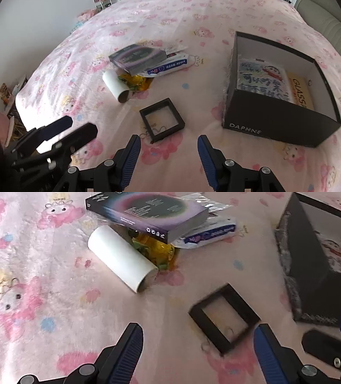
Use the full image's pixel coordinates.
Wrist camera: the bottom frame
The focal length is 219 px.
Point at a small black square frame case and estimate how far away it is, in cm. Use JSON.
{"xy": [223, 317], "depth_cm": 27.3}
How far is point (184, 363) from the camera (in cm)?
21.7
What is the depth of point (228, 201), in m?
0.471
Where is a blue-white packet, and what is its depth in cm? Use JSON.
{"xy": [207, 233], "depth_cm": 32.3}
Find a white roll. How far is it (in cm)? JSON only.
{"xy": [122, 259], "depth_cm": 26.1}
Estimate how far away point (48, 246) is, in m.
0.258
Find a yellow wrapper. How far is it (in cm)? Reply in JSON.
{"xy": [156, 251], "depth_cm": 29.6}
